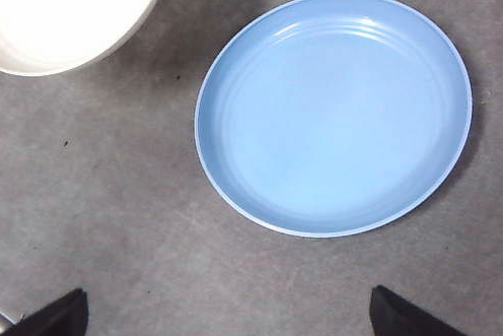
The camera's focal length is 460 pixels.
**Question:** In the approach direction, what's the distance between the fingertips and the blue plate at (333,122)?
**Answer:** About 10 inches

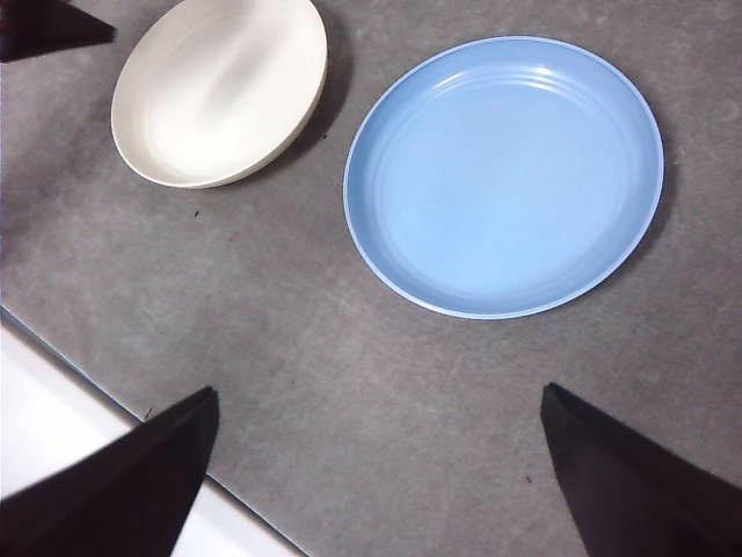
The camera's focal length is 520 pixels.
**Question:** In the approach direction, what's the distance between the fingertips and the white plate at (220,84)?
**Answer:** About 15 inches

